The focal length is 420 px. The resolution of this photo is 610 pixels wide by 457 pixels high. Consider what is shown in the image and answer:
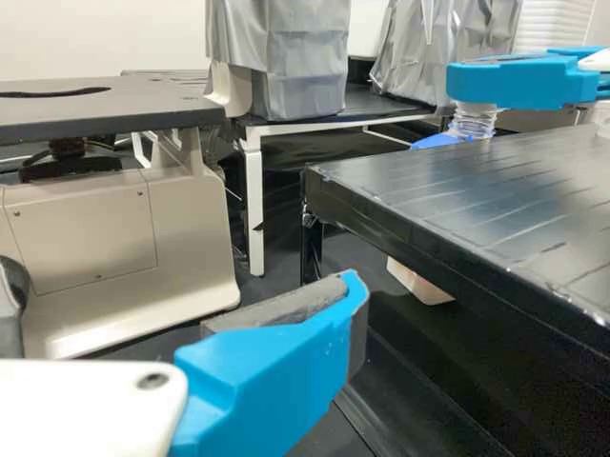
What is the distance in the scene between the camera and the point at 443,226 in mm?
189

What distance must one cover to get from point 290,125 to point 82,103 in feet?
0.550

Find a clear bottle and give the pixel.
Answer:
(474, 122)

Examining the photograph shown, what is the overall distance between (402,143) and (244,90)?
598 mm

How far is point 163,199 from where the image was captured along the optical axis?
0.326 m

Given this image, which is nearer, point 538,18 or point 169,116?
point 169,116

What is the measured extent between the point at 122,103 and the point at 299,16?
0.516 ft

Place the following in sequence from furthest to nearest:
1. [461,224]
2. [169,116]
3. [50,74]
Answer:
[50,74] > [169,116] > [461,224]

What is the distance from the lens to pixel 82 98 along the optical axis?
0.992 feet

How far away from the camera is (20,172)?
31.7 cm

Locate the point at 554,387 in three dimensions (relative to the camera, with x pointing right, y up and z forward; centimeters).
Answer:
(18.5, -11.8, 31.3)

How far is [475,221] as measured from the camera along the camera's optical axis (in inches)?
7.68

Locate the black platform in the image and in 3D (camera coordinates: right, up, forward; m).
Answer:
[496, 219], at (0.089, 0.004, 0.197)

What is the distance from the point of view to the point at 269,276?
1.420 feet

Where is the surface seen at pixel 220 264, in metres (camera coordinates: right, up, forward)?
(-0.076, -0.032, 0.374)

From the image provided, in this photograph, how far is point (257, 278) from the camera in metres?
0.428

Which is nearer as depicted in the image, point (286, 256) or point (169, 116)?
point (169, 116)

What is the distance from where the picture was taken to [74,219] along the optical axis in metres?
0.302
